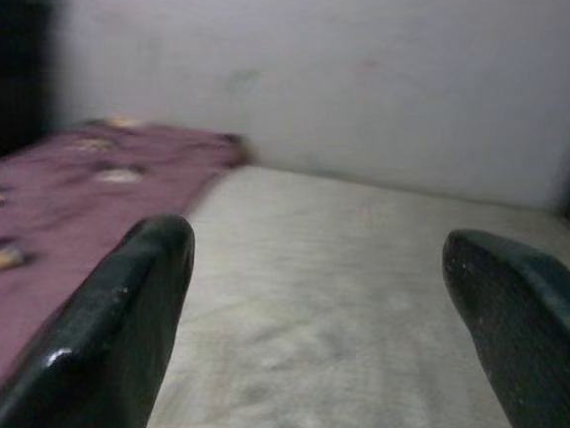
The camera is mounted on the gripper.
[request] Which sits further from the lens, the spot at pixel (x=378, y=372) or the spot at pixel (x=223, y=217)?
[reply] The spot at pixel (x=223, y=217)
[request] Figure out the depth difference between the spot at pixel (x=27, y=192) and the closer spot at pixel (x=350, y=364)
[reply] 36.5 centimetres
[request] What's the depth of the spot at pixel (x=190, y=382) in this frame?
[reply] 57.9 centimetres
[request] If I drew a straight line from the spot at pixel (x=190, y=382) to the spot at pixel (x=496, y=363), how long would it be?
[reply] 57.0 centimetres
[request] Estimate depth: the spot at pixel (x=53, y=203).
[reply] 96.5 centimetres
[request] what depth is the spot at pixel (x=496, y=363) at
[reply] 7.9 centimetres
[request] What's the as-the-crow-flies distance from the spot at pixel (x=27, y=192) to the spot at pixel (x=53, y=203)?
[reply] 9.5 centimetres
